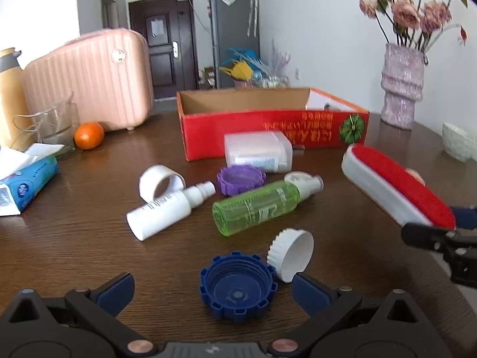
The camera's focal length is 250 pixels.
Which one's nearer, the pink case or the green bottle at (x=258, y=206)?
(A) the pink case
(B) the green bottle
-> B
What's the depth to the blue notched cap at (x=238, y=291)?
(A) 92 mm
(B) 173 mm
-> B
Is the white bottle at (x=169, y=211)'s width under 10 mm?
(A) No
(B) Yes
-> A
Depth to the white bottle at (x=169, y=211), please.
(A) 232 mm
(B) 423 mm
-> A
What's the camera depth reading for the white cap at (x=291, y=254)?
(A) 342 mm
(B) 173 mm
-> B
What's the distance to the translucent box from the camera position?
(A) 297 mm
(B) 161 mm
(C) 547 mm
-> A
